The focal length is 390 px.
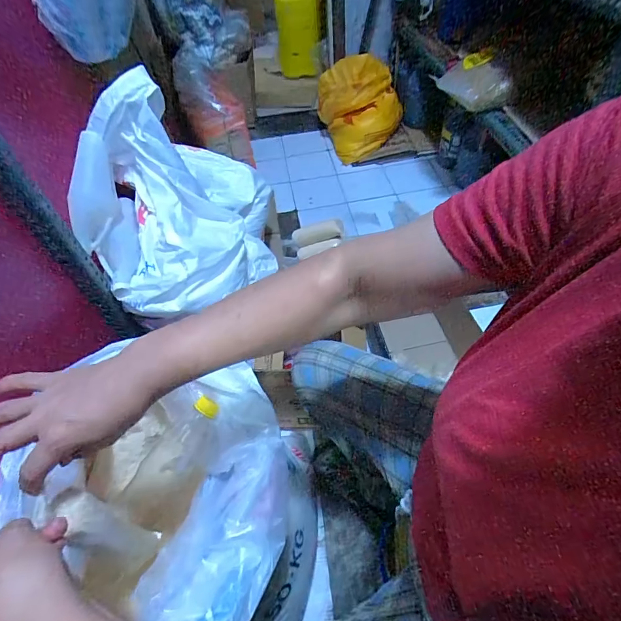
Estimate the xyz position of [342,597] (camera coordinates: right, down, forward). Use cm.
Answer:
(5.9, 53.5, 72.4)

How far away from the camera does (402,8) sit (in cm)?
153.9

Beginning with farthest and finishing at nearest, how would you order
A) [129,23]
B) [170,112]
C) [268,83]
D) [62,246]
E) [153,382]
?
[268,83], [170,112], [129,23], [62,246], [153,382]

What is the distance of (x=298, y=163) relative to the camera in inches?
65.61

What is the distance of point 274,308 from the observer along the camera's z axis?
33.5 cm

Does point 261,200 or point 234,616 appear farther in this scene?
point 261,200

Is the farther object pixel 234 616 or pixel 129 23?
pixel 129 23

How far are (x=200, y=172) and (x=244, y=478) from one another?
906mm

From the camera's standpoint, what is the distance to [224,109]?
145.0cm

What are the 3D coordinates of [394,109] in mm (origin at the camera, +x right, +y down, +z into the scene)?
(367, -879, 1695)

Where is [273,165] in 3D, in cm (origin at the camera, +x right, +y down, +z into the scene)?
(-15.6, -61.1, 163.7)

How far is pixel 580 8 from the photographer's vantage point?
3.207ft

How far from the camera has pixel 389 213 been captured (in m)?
1.477

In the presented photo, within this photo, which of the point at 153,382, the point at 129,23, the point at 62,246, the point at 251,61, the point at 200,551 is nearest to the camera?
the point at 153,382

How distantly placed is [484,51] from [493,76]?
0.140 metres

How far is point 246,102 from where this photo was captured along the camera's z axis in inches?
81.54

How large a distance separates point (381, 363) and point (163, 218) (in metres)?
0.488

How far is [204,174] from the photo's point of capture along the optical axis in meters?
1.104

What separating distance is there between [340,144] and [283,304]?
1519 mm

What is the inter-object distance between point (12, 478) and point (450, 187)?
1579 mm

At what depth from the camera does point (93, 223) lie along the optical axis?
739 millimetres

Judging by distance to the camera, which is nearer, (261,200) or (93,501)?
(93,501)

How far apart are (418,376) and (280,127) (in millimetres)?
1857
